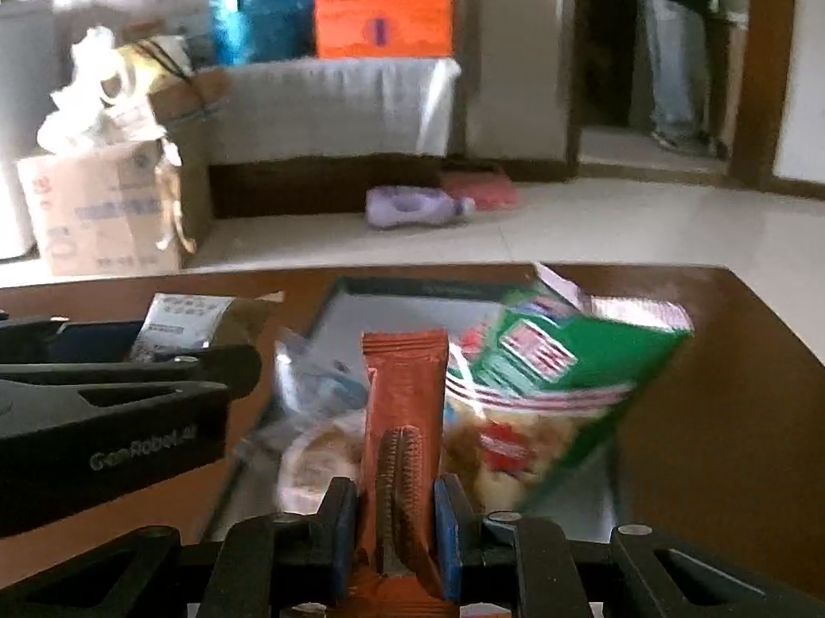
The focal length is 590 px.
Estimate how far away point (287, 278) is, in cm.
50.1
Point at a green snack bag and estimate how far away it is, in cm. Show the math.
Location: (541, 386)
Endpoints: (498, 317), (607, 437)
Span in pixels = √((607 − 498)² + (437 − 317)²) = 162 px
True span ≈ 7.4 cm
Depth = focal length × true span ÷ span in pixels = 590 × 7.4 ÷ 162 = 27.0 cm
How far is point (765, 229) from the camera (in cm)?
198.0
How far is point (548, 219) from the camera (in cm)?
193.4
